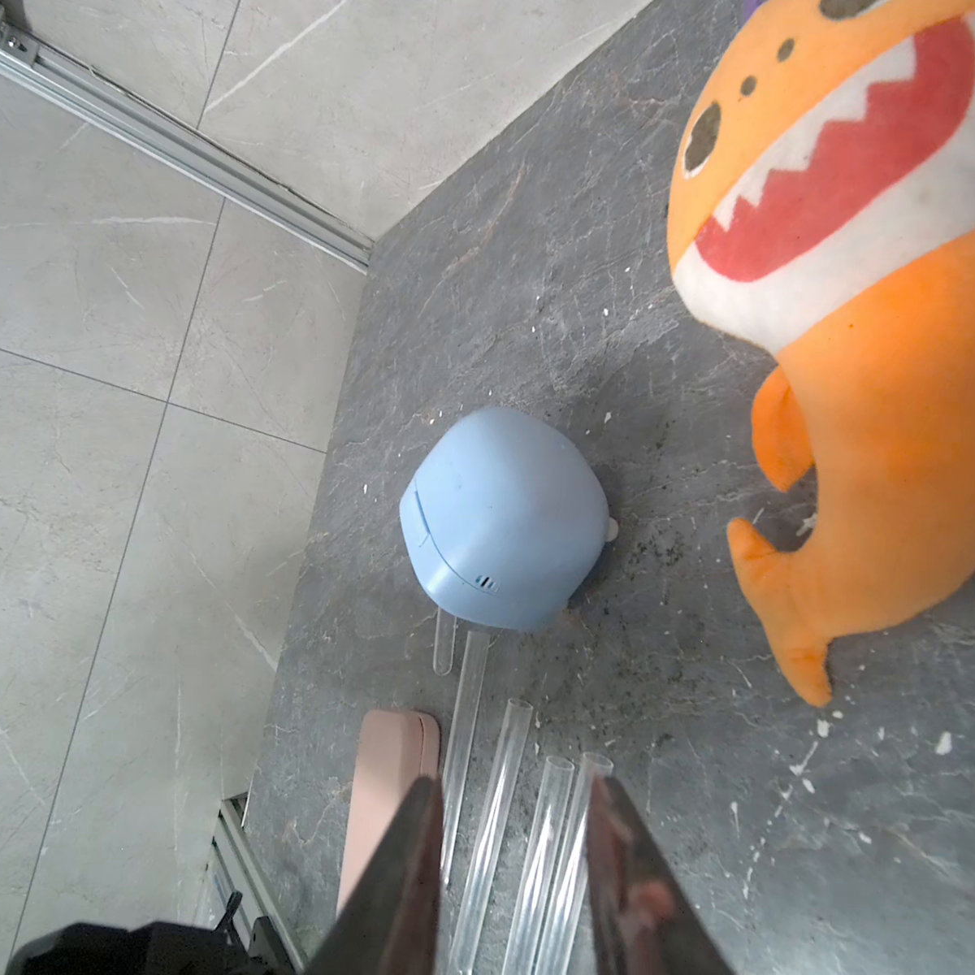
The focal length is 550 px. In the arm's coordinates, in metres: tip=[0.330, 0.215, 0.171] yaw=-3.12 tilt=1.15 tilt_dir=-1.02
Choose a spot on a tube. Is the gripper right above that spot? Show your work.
Tube: pixel (518, 712)
Where the gripper would land: (523, 799)
Error right in the picture ≈ -0.181 m
Error up in the picture ≈ 0.032 m
Picture right, in the arm's axes = (cos(yaw), sin(yaw)) = (cos(-3.12), sin(-3.12)) = (-1.000, -0.022)
Picture up, in the arm's axes = (-sin(yaw), cos(yaw)) = (0.022, -1.000)
Move = error right * picture right + error up * picture up = -0.181 * (-1.000, -0.022) + 0.032 * (0.022, -1.000) = (0.182, -0.028) m
Target = tip + move = (0.330, 0.215) + (0.182, -0.028) = (0.512, 0.187) m
Length of the move = sqrt(0.182^2 + (-0.028)^2) = 0.184 m
Lined up (within 0.02 m)? 0.184 >= 0.02, so no
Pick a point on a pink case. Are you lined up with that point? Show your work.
Pink case: pixel (399, 736)
Where the gripper would land: (523, 799)
Error right in the picture ≈ -0.278 m
Error up in the picture ≈ 0.022 m
Picture right, in the arm's axes = (cos(yaw), sin(yaw)) = (cos(-3.12), sin(-3.12)) = (-1.000, -0.022)
Picture up, in the arm's axes = (-sin(yaw), cos(yaw)) = (0.022, -1.000)
Move = error right * picture right + error up * picture up = -0.278 * (-1.000, -0.022) + 0.022 * (0.022, -1.000) = (0.278, -0.016) m
Target = tip + move = (0.330, 0.215) + (0.278, -0.016) = (0.608, 0.199) m
Length of the move = sqrt(0.278^2 + (-0.016)^2) = 0.278 m
Lined up (within 0.02 m)? 0.278 >= 0.02, so no
